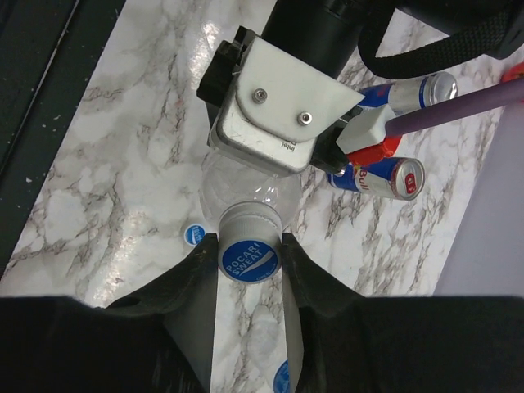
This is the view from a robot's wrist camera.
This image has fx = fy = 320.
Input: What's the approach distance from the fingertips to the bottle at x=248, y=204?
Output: 1.2 cm
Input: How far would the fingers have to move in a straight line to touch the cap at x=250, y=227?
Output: 1.4 cm
